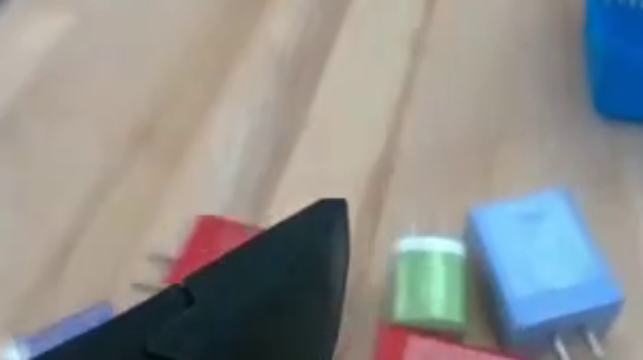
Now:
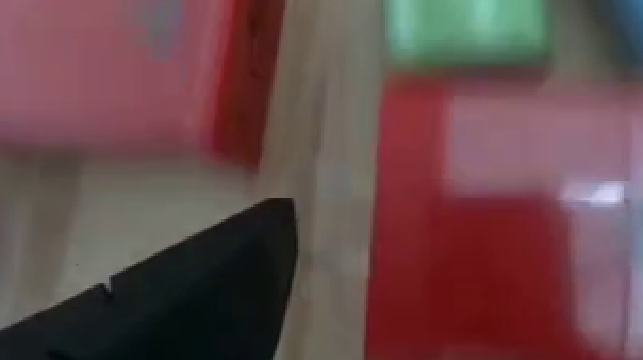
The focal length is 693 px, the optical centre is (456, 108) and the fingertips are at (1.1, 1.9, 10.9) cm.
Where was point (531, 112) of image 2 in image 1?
[449, 349]
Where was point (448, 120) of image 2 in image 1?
[409, 345]
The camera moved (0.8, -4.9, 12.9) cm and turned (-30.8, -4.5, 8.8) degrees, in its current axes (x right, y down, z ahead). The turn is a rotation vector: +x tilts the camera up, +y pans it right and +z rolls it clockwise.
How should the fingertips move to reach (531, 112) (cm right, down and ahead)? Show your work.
Same point in image 1: (449, 349)
Lens distortion: small
Without the rotation = (449, 349) rotated by (30.8, 4.5, -8.8) degrees = (511, -39)
Shift in y = -39 - 112 = -151 px
Pixels from centre = -39 - 108 = -147 px
Depth = (focal length * move down - pixels from centre * move ahead) / shift = (693 * (-4.9) - (-147) * 12.9) / (-151) = (-3395.7 - (-1896.3)) / (-151) = -1499.4 / (-151) = 9.9 cm
Right of the camera = (x - centre x) * depth / focal length = (531 - 456) * 9.9 / 693 = 1.1 cm
Down from the camera = (y - centre y) * depth / focal length = (112 - 108) * 9.9 / 693 = 0.1 cm
Offset = (right, down, depth) - fingertips = (1.1, 0.1, 9.9) - (1.1, 1.9, 10.9) = (0.0, -1.8, -1.0) cm
Between the fingers? no
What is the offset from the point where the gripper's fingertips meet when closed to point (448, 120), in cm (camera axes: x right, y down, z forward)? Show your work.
Same point in image 1: (409, 345)
Lens distortion: small
Without the rotation = (409, 345) rotated by (30.8, 4.5, -8.8) degrees = (472, -37)
Shift in y = -37 - 120 = -157 px
Pixels from centre = -37 - 108 = -145 px
Depth = (focal length * move down - pixels from centre * move ahead) / shift = (693 * (-4.9) - (-145) * 12.9) / (-157) = (-3395.7 - (-1870.5)) / (-157) = -1525.2 / (-157) = 9.7 cm
Right of the camera = (x - centre x) * depth / focal length = (448 - 456) * 9.7 / 693 = -0.1 cm
Down from the camera = (y - centre y) * depth / focal length = (120 - 108) * 9.7 / 693 = 0.2 cm
Offset = (right, down, depth) - fingertips = (-0.1, 0.2, 9.7) - (1.1, 1.9, 10.9) = (-1.2, -1.7, -1.2) cm
Between the fingers? no
